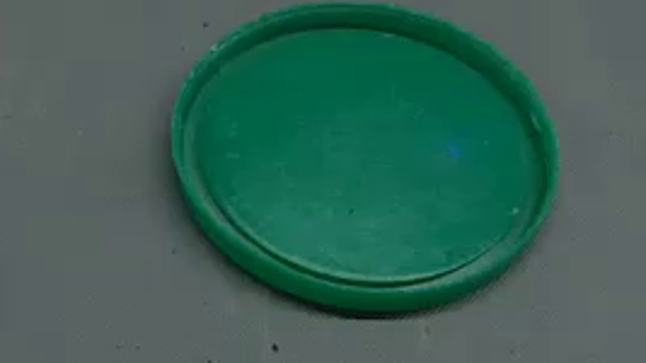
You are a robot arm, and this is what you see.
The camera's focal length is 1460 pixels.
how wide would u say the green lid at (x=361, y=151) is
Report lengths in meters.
~0.084 meters.
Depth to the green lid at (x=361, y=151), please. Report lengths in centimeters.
~32.7 centimeters.
